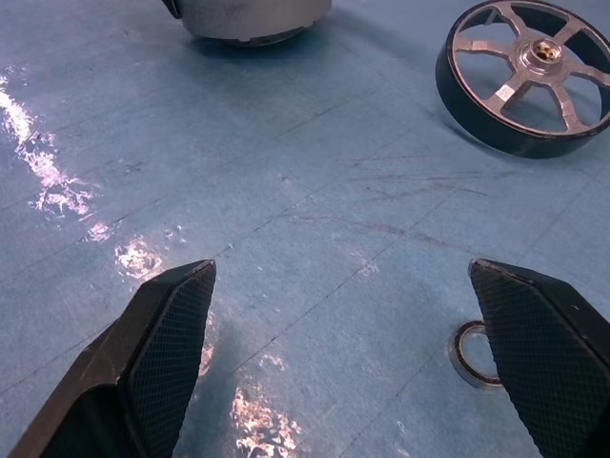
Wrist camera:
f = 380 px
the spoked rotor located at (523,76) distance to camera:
7 inches
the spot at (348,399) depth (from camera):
4 inches
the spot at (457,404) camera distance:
4 inches
